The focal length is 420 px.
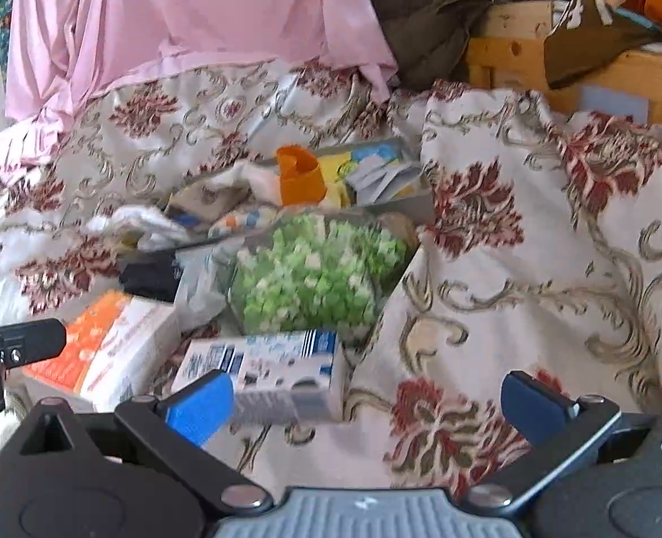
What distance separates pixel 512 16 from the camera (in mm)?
583

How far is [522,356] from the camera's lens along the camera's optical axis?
23.0 cm

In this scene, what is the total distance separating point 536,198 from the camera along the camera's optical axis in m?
0.351

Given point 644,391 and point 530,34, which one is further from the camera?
point 530,34

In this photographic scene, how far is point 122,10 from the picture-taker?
88.2cm

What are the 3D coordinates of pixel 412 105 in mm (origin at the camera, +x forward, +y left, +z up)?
(713, -144, 297)

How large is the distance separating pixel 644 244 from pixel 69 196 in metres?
0.762

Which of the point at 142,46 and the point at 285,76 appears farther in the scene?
the point at 142,46

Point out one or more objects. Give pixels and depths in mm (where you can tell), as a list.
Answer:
- grey tray [408, 207]
- blue-and-white carton [271, 369]: 256 mm
- orange band [300, 177]
- bedspread [589, 248]: 289 mm
- orange-and-white box [104, 343]: 278 mm

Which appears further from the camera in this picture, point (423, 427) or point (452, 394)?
point (452, 394)

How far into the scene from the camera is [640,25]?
1.062ft

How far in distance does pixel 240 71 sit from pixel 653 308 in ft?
2.692

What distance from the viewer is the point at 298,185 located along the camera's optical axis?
0.418 m

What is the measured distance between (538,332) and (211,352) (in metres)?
0.220

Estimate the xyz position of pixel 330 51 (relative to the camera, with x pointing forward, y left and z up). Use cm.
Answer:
(80.2, 0.9, 45.7)

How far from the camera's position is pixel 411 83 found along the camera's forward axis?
79.1 cm

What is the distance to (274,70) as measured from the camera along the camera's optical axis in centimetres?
75.4

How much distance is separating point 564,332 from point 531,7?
22.73 inches
